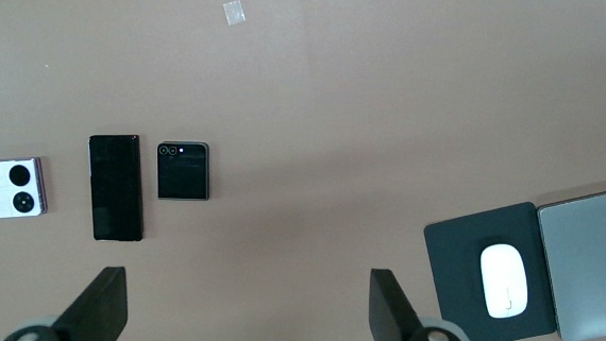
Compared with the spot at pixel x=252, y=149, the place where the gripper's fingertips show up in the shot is lower.
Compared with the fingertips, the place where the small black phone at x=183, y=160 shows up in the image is higher.
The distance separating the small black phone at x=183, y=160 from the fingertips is 447 mm.
